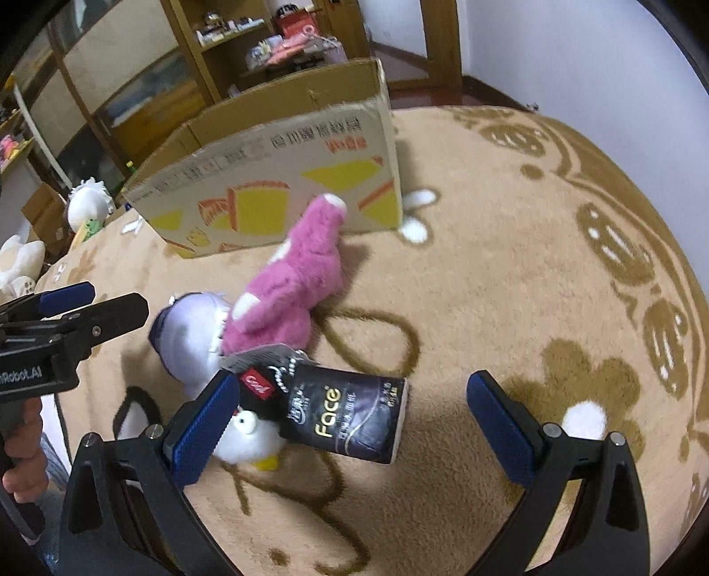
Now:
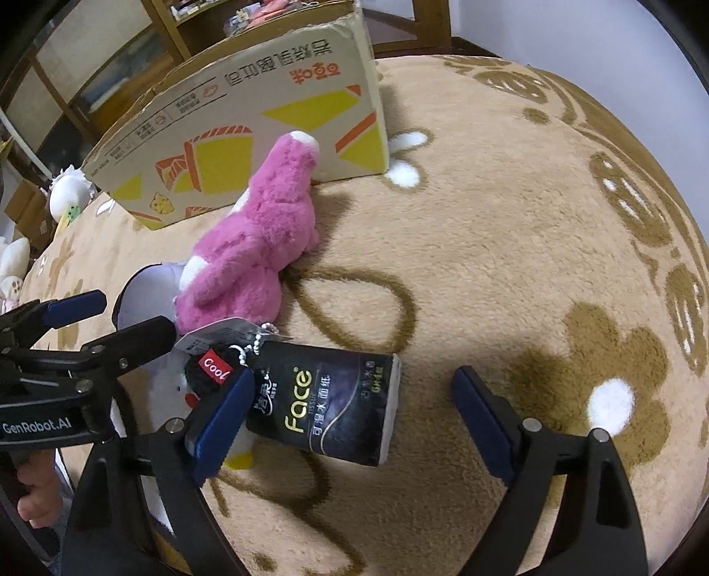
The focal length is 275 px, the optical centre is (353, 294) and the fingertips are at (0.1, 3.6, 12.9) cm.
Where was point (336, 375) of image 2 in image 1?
[360, 392]
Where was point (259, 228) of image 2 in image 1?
[299, 274]
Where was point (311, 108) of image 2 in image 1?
[341, 173]
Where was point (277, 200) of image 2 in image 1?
[313, 252]
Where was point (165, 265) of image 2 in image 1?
[205, 294]
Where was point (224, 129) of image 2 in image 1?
[265, 182]
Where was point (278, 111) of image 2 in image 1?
[314, 173]
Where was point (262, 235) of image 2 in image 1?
[301, 281]
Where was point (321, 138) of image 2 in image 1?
[348, 200]
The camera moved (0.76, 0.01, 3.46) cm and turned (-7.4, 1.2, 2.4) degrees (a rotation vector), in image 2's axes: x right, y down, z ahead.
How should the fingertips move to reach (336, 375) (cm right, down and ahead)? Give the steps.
Match in image 1: (360, 392)
Lens distortion: too large to triangulate
Depth ≈ 10.4 cm
Right of the camera = (x - centre x) * depth / focal length = (336 - 353) * 10.4 / 275 = -0.6 cm
Down from the camera = (y - centre y) * depth / focal length = (375 - 294) * 10.4 / 275 = 3.1 cm
From the fingertips = (right, down, depth) - fingertips = (-0.6, 3.1, 10.4) - (0.1, 3.6, 12.9) = (-0.7, -0.5, -2.5) cm
Is that point where the fingertips would close? maybe
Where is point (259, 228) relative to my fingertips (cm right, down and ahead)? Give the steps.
Match in image 1: (299, 274)
Lens distortion: too large to triangulate
Depth ≈ 11.6 cm
Right of the camera ≈ -4.2 cm
Down from the camera ≈ -3.0 cm
From the fingertips = (right, down, depth) - fingertips = (-4.2, -3.0, 11.6) - (0.1, 3.6, 12.9) = (-4.3, -6.6, -1.3) cm
Is that point where the fingertips would close? no
